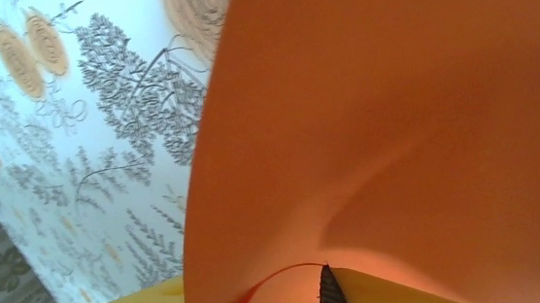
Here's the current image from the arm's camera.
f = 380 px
Measured at the fingertips, my distance to the orange sheet near (x=388, y=131) is 4.7 centimetres.
